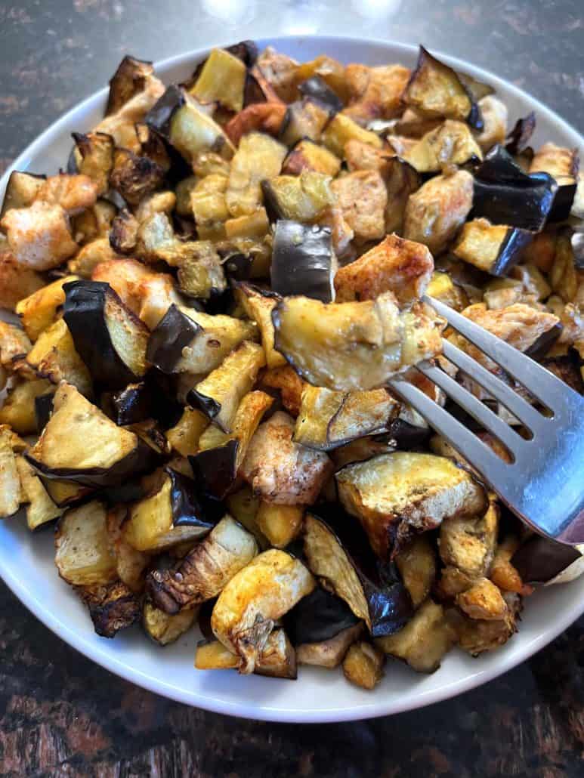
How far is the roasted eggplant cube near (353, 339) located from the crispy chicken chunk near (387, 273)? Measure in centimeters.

roughly 4.1 cm

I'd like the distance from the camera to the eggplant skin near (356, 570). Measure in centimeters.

roughly 26.7 cm

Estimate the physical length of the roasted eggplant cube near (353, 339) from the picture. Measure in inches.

roughly 1.5 in

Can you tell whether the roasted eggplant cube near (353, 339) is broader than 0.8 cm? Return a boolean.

true

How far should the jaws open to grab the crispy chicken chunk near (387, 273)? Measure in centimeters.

roughly 1.7 cm

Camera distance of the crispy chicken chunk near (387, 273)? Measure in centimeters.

roughly 27.2 cm

